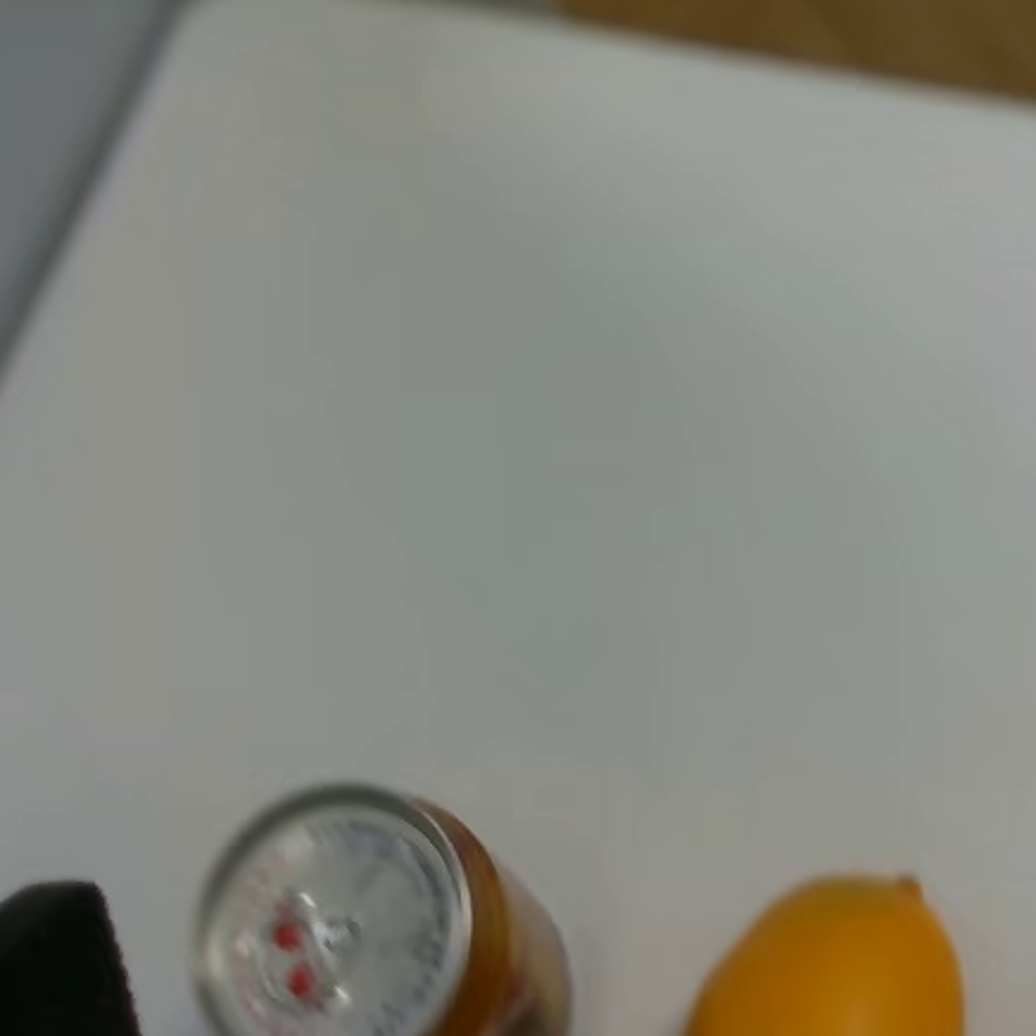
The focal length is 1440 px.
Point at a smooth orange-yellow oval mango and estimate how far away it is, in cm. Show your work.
Location: (842, 984)
Opposite edges: (711, 975), (958, 975)
Apparent size = 958 − 711 = 247 px
Physical size ≈ 5.3 cm
Depth = focal length × physical size ÷ apparent size = 1440 × 5.3 ÷ 247 = 30.9 cm
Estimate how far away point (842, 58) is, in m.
1.18
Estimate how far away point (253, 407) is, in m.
0.43
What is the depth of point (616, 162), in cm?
46.0
